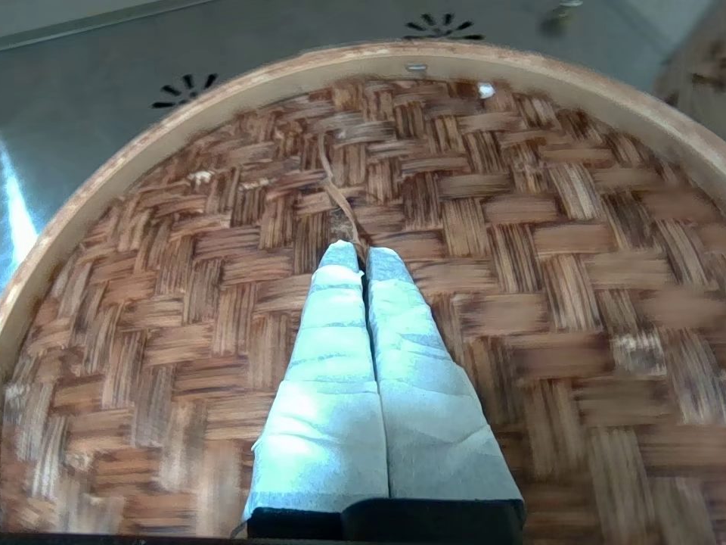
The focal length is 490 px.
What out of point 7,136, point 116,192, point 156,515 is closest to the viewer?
point 156,515

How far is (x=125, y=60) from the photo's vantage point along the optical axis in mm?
438

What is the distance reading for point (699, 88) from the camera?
0.278 metres

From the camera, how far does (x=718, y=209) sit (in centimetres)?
17.2

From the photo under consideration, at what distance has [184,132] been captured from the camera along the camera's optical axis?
21.2 cm

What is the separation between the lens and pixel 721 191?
0.171 metres

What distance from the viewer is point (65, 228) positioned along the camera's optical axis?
187 mm

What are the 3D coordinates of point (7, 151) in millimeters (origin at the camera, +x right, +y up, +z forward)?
(-304, 103, 391)

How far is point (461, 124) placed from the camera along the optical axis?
0.673 feet

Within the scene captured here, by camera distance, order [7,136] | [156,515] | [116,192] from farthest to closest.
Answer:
[7,136]
[116,192]
[156,515]

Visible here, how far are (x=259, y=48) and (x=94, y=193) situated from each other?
310 millimetres

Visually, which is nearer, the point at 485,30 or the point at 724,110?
the point at 724,110

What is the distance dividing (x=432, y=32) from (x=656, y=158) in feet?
1.083

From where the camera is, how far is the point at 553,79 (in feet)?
0.668

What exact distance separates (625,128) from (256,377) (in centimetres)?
16.5

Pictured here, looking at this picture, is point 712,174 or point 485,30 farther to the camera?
point 485,30

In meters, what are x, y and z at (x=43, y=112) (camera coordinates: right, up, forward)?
(-0.284, 0.142, 0.409)

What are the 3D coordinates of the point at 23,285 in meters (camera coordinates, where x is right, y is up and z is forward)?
(-0.130, -0.005, 0.175)

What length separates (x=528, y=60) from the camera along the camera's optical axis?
0.207 metres

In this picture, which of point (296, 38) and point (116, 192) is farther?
point (296, 38)

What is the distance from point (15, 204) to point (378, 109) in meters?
0.328

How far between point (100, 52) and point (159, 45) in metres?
0.057

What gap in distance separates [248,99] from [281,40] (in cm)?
27.2
